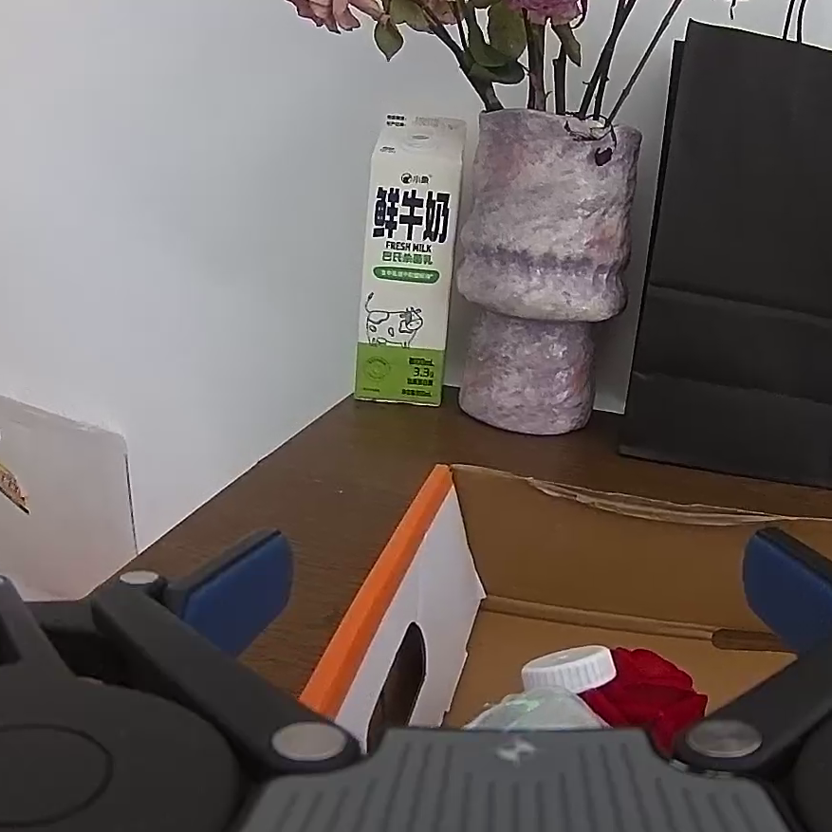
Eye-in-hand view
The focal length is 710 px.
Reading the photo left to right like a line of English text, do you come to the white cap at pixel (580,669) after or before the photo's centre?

After

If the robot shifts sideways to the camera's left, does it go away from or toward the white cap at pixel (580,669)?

Away from

